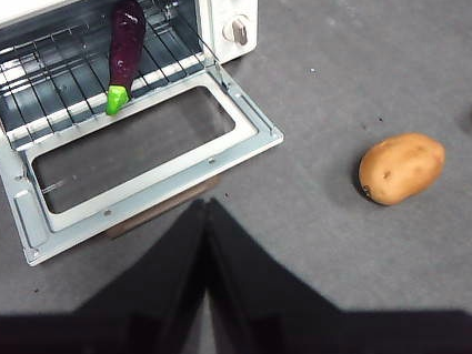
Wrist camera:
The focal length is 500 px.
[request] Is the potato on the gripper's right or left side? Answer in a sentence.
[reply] To line up with the potato, the gripper must shift right.
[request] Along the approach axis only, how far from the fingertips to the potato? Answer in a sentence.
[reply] Counting only the direction the gripper points, the potato is ahead of the jaw tips by 35.3 centimetres.
